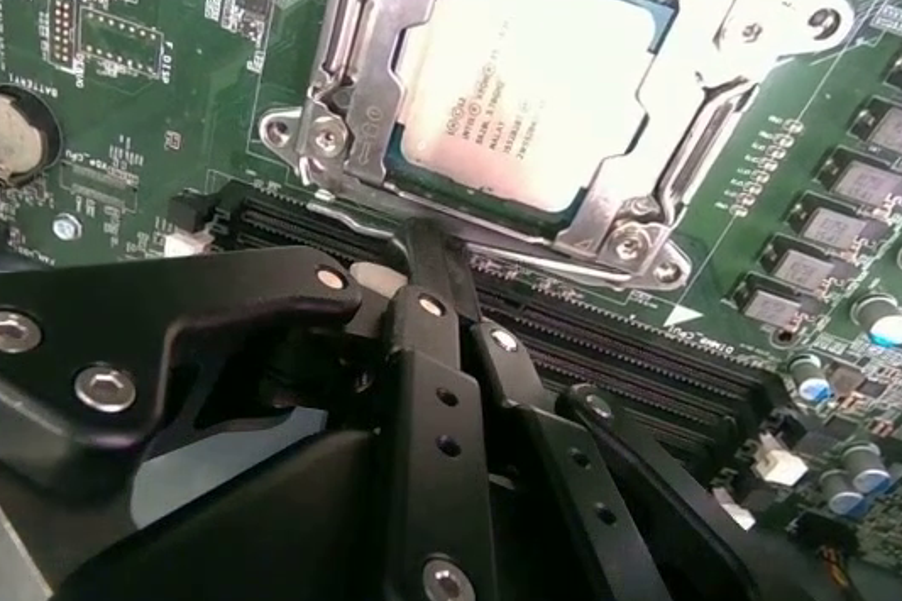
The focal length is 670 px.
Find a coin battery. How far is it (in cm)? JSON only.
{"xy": [17, 134], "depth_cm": 16.4}
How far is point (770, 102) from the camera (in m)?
0.13
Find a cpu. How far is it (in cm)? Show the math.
Location: (535, 80)
Edge pixels: (417, 46), (638, 126)
Apparent size = √((638 − 417)² + (126 − 46)²) = 235 px
Real size ≈ 4.7 cm
Distance from the camera = focal length × real size ÷ apparent size = 670 × 4.7 ÷ 235 = 13.4 cm
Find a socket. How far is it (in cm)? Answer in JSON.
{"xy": [349, 53], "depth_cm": 13.7}
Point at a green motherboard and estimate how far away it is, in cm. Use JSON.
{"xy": [126, 63], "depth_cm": 15.6}
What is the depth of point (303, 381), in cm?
11.3
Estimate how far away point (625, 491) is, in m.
0.11
